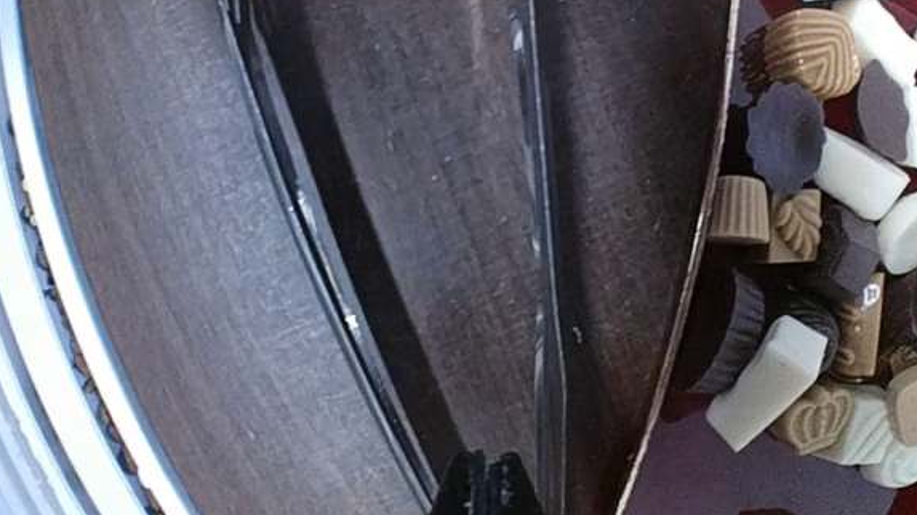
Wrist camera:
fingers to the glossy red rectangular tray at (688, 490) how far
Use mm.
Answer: Straight-line range from the fingertips to the glossy red rectangular tray at (688, 490): 96 mm.
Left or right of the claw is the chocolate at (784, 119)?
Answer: Aligning the TCP with the chocolate at (784, 119) requires a shift to the right.
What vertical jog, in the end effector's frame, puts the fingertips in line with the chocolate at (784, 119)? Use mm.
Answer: The TCP, moving up or down in the gripper's own frame to center on the chocolate at (784, 119), needs to go 50 mm up.
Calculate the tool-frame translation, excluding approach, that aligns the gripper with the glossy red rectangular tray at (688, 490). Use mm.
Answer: The alignment correction needed for the glossy red rectangular tray at (688, 490) in the gripper frame is 66 mm to the right and 62 mm down.
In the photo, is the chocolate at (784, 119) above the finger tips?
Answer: Yes.
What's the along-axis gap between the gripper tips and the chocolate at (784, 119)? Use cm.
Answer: Along the tool axis, the chocolate at (784, 119) sits beyond the tool tip by 6.5 cm.
